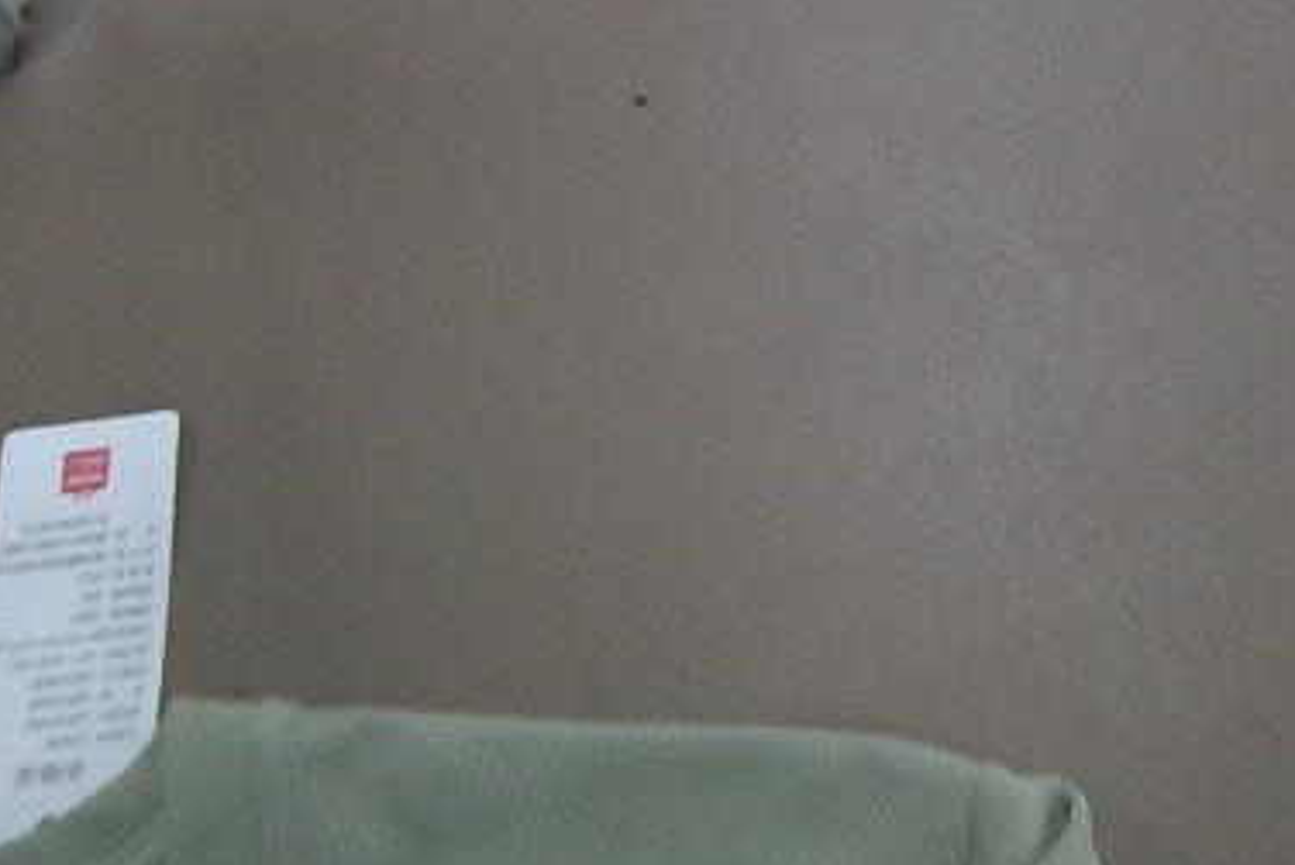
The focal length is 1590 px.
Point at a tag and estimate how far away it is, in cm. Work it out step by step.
Position in the image: (67, 666)
Edges: (45, 818), (103, 422)
Span in pixels = sqrt((103 - 45)**2 + (818 - 422)**2) = 400 px
Real span ~ 9.1 cm
Depth = focal length * real span / span in pixels = 1590 * 9.1 / 400 = 36.2 cm
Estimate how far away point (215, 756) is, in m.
0.33
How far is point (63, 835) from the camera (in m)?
0.32
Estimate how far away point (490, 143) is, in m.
0.41
